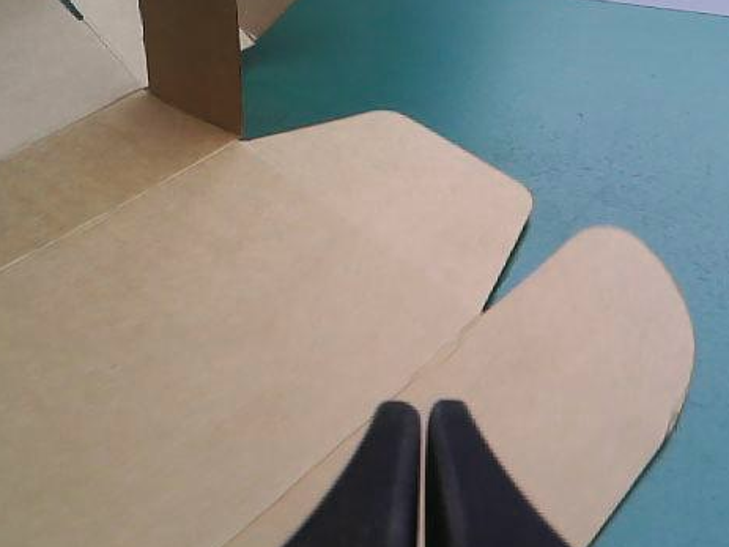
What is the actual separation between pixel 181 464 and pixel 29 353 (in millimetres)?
93

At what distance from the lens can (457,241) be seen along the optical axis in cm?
41.7

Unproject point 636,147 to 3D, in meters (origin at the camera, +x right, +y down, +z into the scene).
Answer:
(0.177, -0.082, 0.497)

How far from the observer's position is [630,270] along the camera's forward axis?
15.87 inches

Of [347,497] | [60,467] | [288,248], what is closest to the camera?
[347,497]

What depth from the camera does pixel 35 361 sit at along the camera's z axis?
1.133ft

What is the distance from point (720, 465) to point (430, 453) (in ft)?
0.84

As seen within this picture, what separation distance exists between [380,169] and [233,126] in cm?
9.3

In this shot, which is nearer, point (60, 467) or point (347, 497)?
point (347, 497)

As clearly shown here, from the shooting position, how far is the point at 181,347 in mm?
353

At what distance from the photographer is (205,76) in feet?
1.51

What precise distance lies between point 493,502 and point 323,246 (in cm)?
32.5

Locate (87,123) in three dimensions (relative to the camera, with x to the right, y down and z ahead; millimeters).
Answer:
(-168, -91, 484)

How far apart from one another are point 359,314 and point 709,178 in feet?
0.82

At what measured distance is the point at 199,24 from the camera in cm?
43.7

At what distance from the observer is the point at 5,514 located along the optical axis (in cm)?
29.2

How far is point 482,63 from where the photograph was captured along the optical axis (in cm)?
58.1

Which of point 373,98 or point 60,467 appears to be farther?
point 373,98

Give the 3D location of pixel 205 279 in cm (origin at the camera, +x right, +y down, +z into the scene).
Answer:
(-7.8, 0.3, 38.7)

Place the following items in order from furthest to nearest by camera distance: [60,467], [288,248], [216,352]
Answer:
[288,248]
[216,352]
[60,467]

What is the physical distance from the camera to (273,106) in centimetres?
52.6

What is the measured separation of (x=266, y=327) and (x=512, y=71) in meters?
0.31

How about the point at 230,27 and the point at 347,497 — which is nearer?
the point at 347,497
